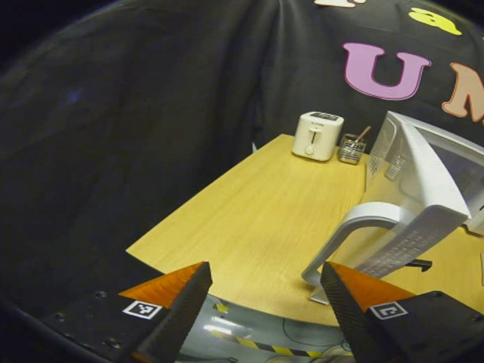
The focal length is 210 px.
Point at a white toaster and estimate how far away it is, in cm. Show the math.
Location: (317, 136)
Opposite edges: (295, 129), (336, 141)
Size in the image = sqrt((336 - 295)^2 + (141 - 129)^2) = 43 px
True size ≈ 13.6 cm
Depth = focal length * true size / size in the image = 210 * 13.6 / 43 = 66.4 cm
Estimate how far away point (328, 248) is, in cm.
18.3
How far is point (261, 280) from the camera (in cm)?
28.9
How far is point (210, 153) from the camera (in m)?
0.736
